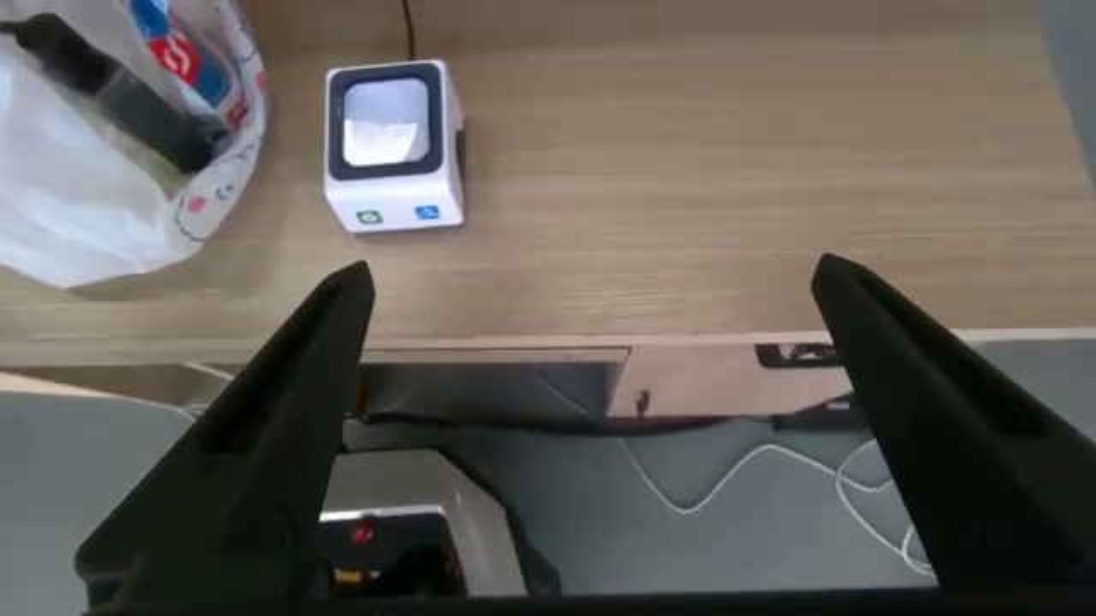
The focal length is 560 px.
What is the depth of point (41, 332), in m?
0.43
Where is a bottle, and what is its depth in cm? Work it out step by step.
Pixel: (77, 65)
Edge pixels: (94, 107), (123, 67)
Apparent size = √((123 - 94)² + (107 - 67)²) = 49 px
Actual size ≈ 3.5 cm
Depth = focal length · actual size / apparent size = 560 · 3.5 / 49 = 40.0 cm
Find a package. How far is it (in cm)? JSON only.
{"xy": [100, 221], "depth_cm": 39.2}
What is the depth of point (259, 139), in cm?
45.6
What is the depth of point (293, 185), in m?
0.47
